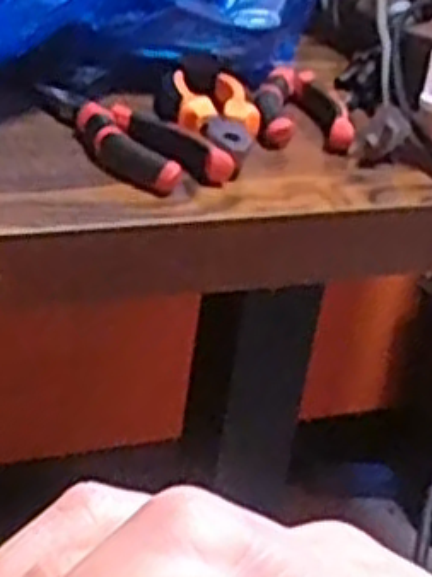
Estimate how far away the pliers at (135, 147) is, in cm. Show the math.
Opposite edges: (33, 92), (235, 173)
True size across the view ≈ 11.9 cm
Size in the image = √((235 − 33)² + (173 − 92)²) = 218 px
Focal length ≈ 1090 px
Depth = focal length × true size ÷ size in the image = 1090 × 11.9 ÷ 218 = 59.5 cm
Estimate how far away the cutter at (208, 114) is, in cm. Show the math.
Opposite edges: (171, 78), (259, 125)
True size across the view ≈ 5.7 cm
Size in the image = √((259 − 171)² + (125 − 78)²) = 100 px
Depth = focal length × true size ÷ size in the image = 1090 × 5.7 ÷ 100 = 62.1 cm
